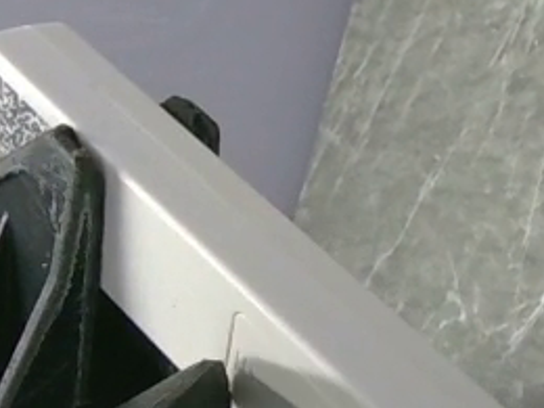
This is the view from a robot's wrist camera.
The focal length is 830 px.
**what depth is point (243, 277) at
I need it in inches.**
5.7 in

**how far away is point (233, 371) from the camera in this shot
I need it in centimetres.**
15.1 cm

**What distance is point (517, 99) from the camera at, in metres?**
0.425 m

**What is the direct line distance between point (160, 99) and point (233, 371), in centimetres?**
52.4 cm

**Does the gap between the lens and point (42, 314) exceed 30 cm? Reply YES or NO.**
NO

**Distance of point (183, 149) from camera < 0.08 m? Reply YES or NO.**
NO

